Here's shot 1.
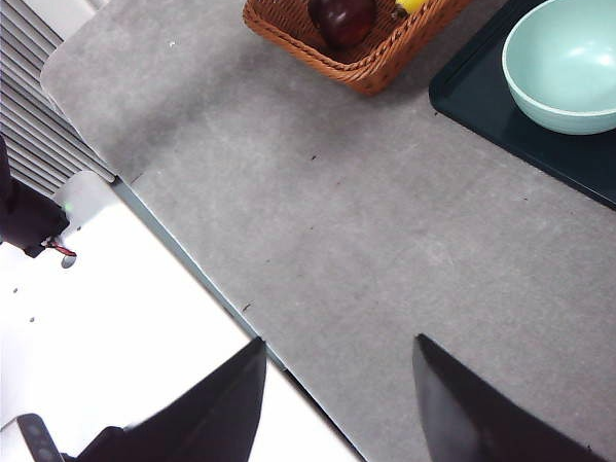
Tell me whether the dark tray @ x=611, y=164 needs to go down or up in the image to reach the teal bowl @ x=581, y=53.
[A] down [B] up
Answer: [B]
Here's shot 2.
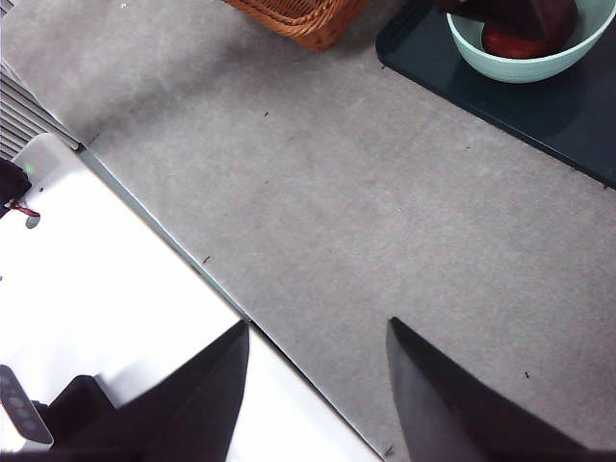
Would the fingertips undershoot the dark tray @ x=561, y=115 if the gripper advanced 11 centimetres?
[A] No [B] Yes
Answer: [B]
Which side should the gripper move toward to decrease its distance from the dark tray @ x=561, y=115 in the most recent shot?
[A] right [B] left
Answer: [A]
